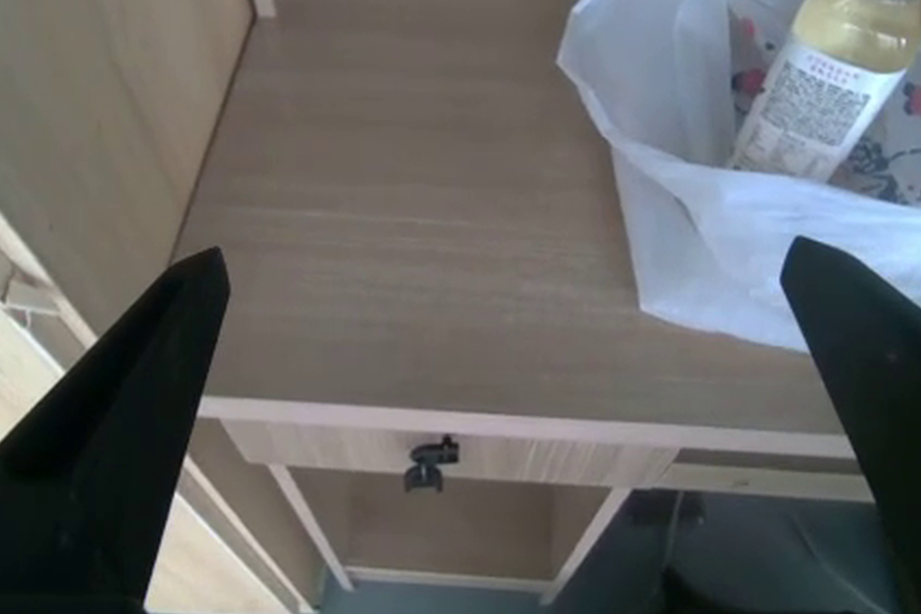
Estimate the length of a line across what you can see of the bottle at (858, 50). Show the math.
Real size ≈ 5.6 cm
Opposite edges: (795, 18), (904, 73)
Size in the image = √((904 − 795)² + (73 − 18)²) = 122 px
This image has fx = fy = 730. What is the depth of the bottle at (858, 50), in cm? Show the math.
Distance from the camera = focal length × real size ÷ size in the image = 730 × 5.6 ÷ 122 = 33.5 cm
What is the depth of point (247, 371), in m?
0.384
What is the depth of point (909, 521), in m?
0.096
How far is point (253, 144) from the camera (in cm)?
47.4
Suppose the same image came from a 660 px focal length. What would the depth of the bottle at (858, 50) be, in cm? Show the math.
Distance from the camera = focal length × real size ÷ size in the image = 660 × 5.6 ÷ 122 = 30.3 cm
